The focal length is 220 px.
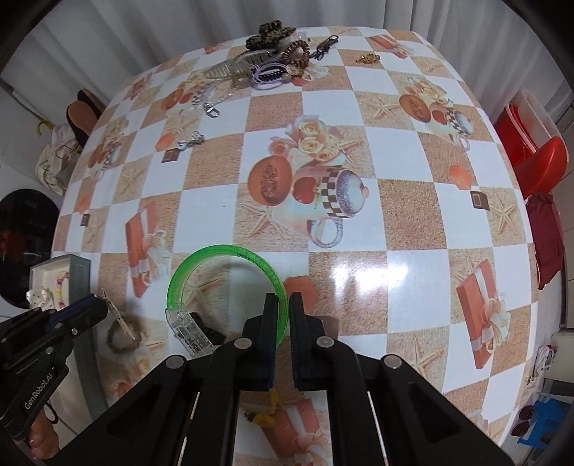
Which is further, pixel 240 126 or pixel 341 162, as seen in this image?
pixel 240 126

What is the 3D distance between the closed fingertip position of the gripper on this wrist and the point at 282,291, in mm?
8

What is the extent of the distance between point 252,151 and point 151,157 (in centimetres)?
14.3

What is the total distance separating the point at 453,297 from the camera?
145 mm

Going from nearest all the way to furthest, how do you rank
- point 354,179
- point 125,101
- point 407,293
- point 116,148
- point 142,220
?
point 407,293, point 354,179, point 142,220, point 116,148, point 125,101

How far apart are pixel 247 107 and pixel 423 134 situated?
0.209m

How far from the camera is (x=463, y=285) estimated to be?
14.5 cm

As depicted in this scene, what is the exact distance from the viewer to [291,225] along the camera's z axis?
0.184m

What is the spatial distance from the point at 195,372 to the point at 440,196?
22.7 centimetres

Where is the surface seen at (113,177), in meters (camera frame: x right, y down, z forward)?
(-0.245, -0.098, 0.244)

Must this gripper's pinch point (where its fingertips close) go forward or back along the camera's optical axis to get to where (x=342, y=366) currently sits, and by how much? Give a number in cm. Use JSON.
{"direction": "back", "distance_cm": 7.0}

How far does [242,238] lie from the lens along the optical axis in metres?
0.188

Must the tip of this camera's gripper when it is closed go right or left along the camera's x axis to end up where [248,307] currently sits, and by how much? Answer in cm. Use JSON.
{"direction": "left", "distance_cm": 2.8}

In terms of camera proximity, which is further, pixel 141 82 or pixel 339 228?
pixel 141 82

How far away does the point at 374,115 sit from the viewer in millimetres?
199

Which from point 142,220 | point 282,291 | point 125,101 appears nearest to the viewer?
point 282,291

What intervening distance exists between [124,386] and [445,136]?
1.562 ft

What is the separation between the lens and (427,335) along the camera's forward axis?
0.143 m

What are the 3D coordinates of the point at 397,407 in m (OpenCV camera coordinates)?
(0.031, 0.044, 0.041)

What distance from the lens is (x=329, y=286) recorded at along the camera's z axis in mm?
167

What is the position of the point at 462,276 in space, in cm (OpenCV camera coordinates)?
(16.3, 2.9, 14.7)

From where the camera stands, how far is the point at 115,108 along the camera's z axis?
0.307 meters

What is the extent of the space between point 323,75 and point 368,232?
0.225 m

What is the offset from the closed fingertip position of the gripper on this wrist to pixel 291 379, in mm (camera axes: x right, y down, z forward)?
(7, 72, 24)

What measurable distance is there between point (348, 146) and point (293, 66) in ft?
0.496

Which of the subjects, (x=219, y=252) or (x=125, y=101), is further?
(x=125, y=101)

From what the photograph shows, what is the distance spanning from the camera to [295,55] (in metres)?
0.226
